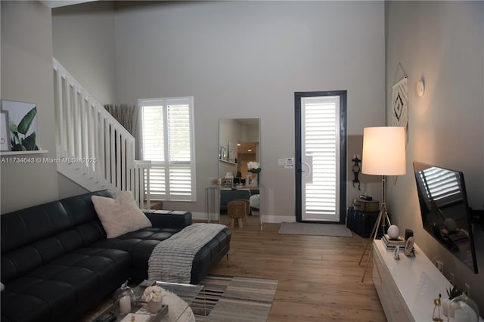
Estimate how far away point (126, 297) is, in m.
2.111
